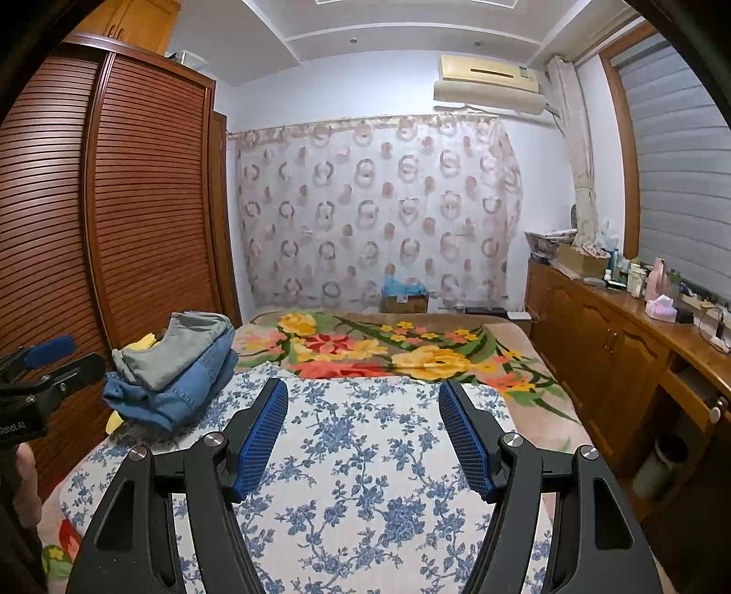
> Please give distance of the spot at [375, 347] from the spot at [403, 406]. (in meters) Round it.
~0.81 meters
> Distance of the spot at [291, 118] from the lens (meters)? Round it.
~1.90 meters
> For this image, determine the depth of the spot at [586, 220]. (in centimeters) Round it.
~154 centimeters
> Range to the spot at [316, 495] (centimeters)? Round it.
~32 centimeters
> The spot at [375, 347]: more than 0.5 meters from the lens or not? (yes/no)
Yes
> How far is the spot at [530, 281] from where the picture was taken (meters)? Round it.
~2.02 meters
